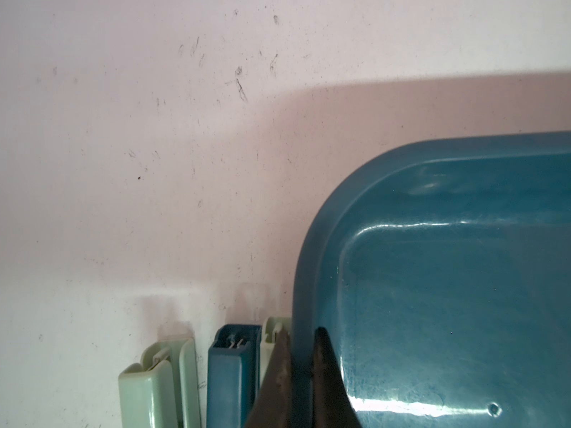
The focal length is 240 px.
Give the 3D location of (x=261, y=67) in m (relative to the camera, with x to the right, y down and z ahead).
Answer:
(-0.016, -0.093, 0.162)

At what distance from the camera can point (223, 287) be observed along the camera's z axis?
156 mm

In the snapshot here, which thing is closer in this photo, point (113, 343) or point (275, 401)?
point (275, 401)

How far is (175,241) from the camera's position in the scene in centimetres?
16.0

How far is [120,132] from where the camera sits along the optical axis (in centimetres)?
16.9

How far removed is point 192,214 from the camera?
16.0 cm

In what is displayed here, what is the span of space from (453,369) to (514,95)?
0.160 meters

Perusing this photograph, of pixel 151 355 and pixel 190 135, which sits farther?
pixel 190 135

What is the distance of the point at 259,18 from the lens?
16.4 cm

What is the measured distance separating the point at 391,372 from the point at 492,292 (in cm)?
7.1

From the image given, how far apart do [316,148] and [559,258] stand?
14.7 cm

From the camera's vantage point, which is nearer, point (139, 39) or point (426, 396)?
point (426, 396)

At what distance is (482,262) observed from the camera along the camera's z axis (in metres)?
0.133

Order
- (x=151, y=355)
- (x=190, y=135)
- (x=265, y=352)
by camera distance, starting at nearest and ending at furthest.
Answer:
(x=265, y=352) → (x=151, y=355) → (x=190, y=135)

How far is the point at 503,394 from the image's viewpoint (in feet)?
0.425

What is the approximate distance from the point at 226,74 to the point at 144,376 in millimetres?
172

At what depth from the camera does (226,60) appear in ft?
0.540

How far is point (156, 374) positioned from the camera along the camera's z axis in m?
0.123

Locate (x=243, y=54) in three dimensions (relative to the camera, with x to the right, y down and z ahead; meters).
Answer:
(-0.028, -0.102, 0.164)

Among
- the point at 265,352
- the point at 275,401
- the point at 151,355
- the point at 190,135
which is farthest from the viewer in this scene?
the point at 190,135

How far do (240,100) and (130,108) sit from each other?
0.078 metres

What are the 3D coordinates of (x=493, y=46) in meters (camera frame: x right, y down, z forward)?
(0.133, -0.100, 0.147)

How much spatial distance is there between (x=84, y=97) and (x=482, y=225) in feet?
0.891
